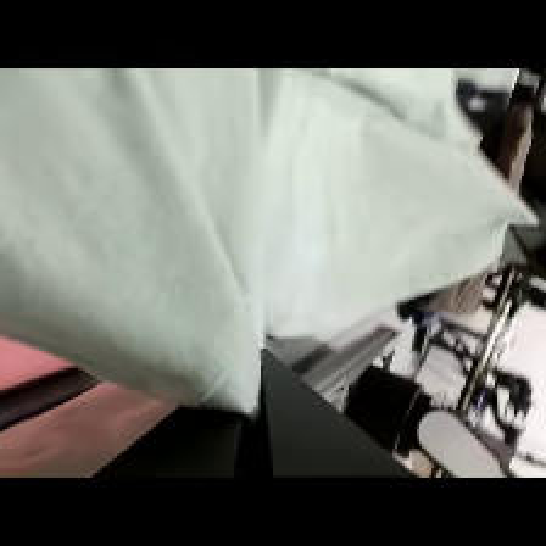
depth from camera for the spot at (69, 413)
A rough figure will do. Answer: 30 centimeters
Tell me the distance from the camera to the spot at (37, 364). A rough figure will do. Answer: 28 centimeters
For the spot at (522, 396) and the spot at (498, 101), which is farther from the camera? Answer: the spot at (522, 396)
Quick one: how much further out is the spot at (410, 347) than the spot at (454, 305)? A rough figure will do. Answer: 17 centimeters
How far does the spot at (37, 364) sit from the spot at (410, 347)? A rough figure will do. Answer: 91 centimeters
